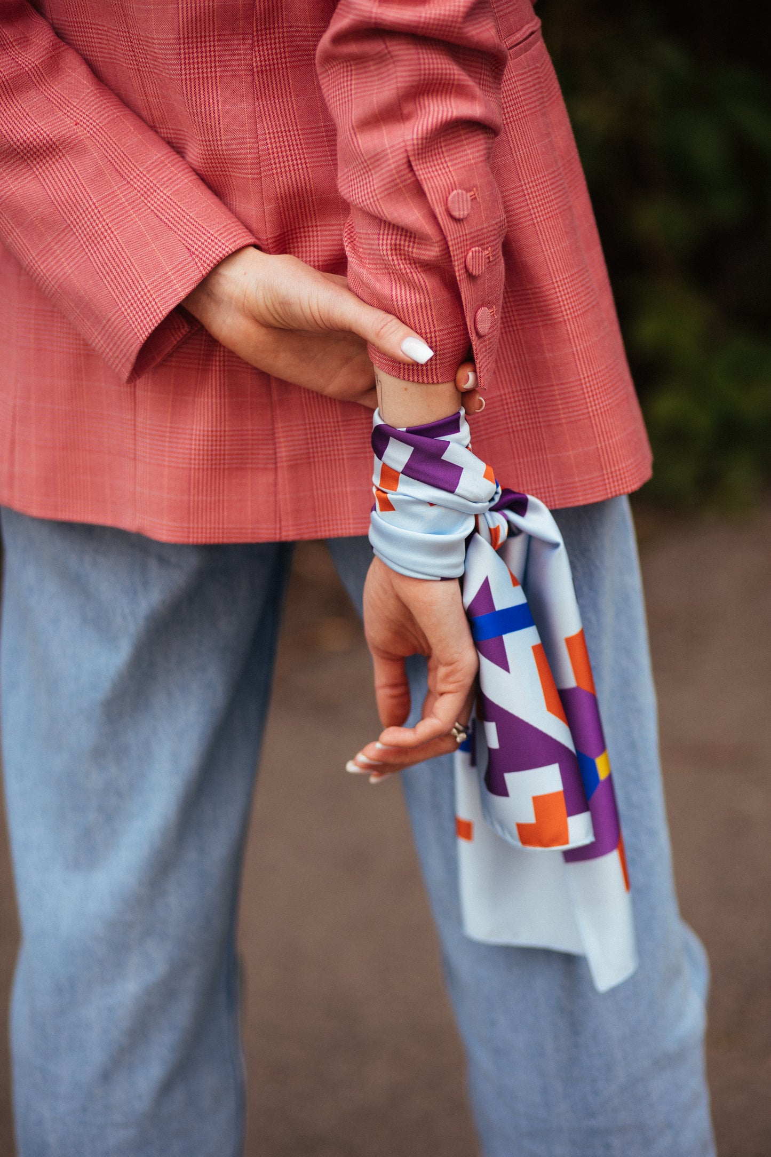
Please report the distance between the lens and the silk scarf.
1018 millimetres
